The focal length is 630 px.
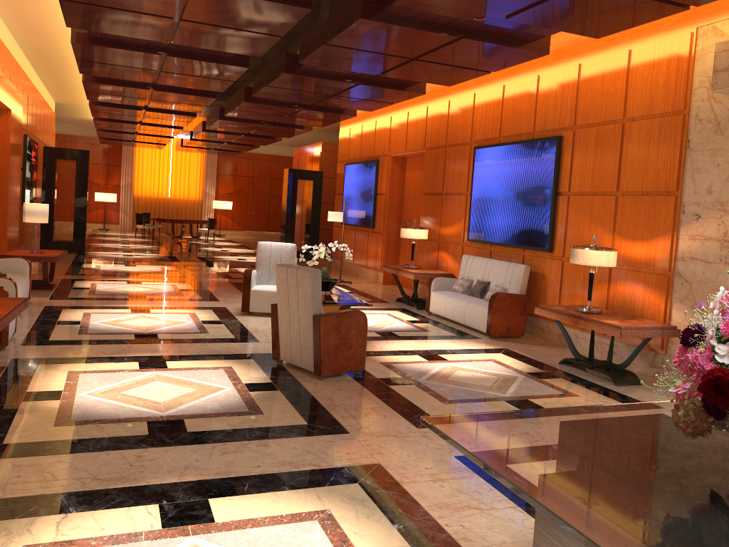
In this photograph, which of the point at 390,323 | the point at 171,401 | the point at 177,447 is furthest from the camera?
the point at 390,323

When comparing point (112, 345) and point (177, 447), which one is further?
point (112, 345)

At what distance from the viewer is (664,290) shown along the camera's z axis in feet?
20.7

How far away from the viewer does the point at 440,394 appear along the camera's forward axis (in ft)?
17.3

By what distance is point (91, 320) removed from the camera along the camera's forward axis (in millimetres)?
7381

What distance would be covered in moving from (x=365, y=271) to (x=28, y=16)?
7.80 meters

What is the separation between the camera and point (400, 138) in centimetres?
1234

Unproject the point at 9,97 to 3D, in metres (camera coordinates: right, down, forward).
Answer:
(-5.65, -2.40, 10.04)

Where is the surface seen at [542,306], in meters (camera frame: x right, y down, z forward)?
(1.91, 0.62, 6.75)

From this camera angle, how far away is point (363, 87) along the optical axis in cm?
924

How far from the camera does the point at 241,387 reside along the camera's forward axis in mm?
5104

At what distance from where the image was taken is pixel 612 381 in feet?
20.1

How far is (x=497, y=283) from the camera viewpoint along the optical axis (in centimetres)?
850

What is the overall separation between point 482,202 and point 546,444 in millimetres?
7501

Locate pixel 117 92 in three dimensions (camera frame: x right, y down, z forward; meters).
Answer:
(-4.40, -2.76, 11.22)

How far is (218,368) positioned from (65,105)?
17.5 meters

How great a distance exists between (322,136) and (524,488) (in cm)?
2260

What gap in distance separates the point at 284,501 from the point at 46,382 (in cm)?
266

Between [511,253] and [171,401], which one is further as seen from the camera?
[511,253]

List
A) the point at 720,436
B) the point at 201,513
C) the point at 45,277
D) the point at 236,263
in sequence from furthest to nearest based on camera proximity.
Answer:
the point at 236,263 > the point at 45,277 > the point at 201,513 > the point at 720,436

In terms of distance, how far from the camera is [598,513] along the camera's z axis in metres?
1.64

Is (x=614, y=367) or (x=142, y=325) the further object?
(x=142, y=325)

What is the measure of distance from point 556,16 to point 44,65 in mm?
12176
